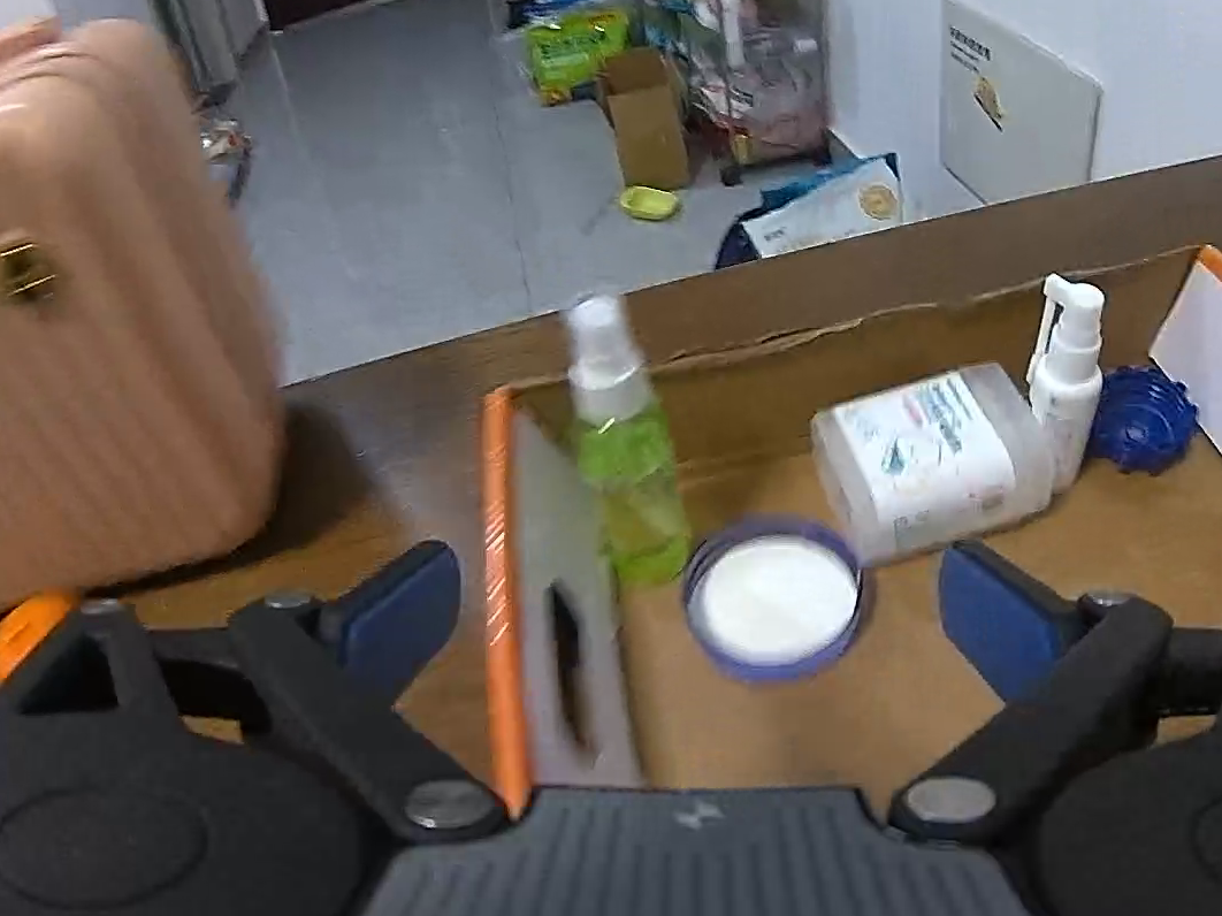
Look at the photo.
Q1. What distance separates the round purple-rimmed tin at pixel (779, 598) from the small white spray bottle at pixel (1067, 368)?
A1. approx. 14.2 cm

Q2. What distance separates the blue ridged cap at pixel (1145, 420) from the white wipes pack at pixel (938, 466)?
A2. approx. 11.4 cm

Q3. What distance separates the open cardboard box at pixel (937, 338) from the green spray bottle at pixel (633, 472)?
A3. approx. 14.5 cm

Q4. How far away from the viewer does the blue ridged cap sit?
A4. approx. 34.5 cm

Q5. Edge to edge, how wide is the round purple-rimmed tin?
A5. approx. 7.2 cm

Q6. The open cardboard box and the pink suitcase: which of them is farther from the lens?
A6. the open cardboard box

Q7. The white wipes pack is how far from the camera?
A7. approx. 31.2 cm

